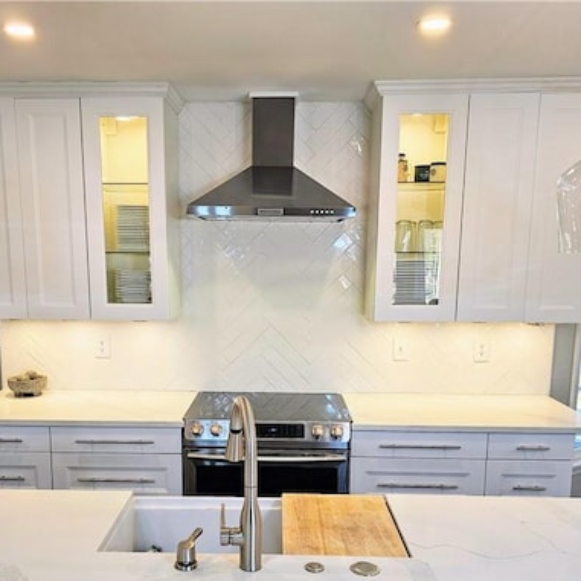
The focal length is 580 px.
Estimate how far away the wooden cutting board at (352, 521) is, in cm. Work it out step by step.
Endpoints: (281, 525), (397, 526)
Real span ≈ 32.0 cm
Span in pixels = sqrt((397 - 281)^2 + (526 - 525)^2) = 116 px
Distance = focal length * real span / span in pixels = 580 * 32.0 / 116 = 160.0 cm
